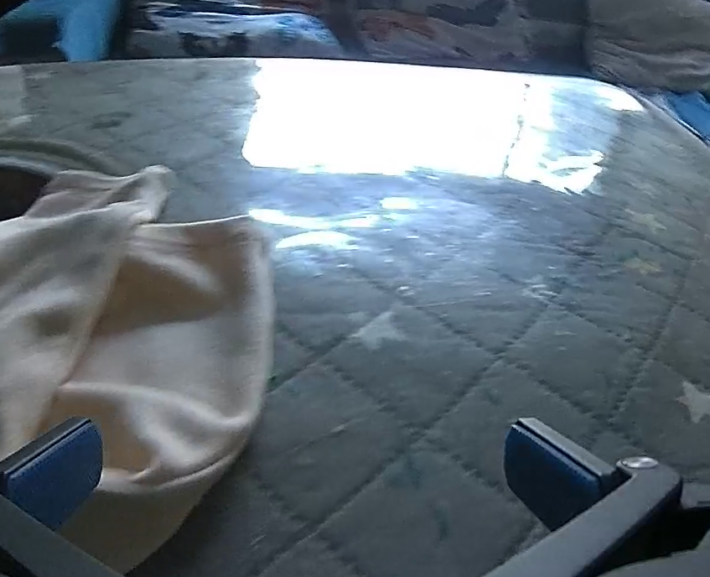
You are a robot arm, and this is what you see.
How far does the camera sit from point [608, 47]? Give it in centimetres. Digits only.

191.9

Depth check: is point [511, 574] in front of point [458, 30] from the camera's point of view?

yes

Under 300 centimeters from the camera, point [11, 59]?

yes

